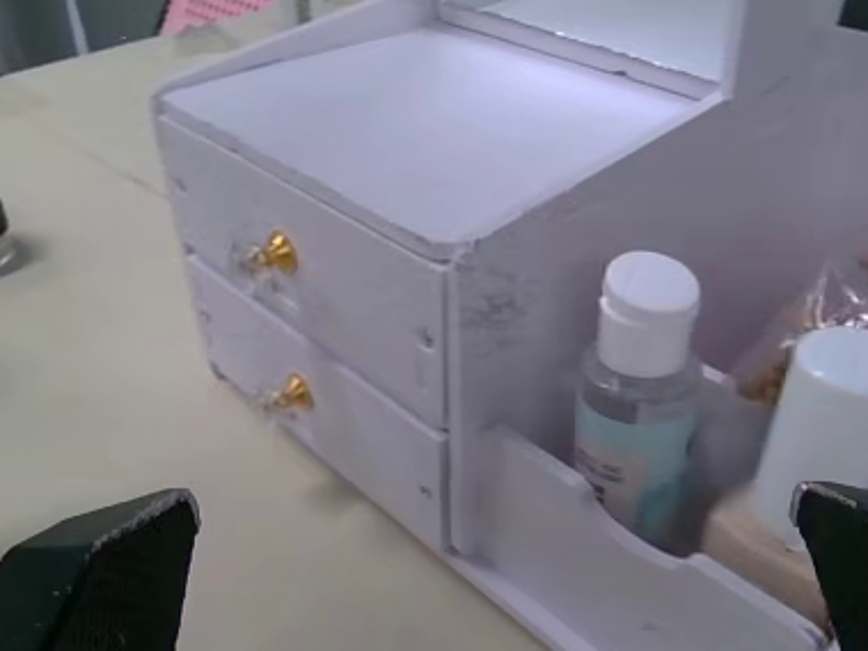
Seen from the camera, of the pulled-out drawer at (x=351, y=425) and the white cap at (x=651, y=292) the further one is the pulled-out drawer.
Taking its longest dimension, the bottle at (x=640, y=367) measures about 71 mm.
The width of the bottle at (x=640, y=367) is 30 mm.
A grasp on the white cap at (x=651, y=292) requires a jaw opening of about 23 mm.
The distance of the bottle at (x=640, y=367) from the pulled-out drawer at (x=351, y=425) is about 115 mm.
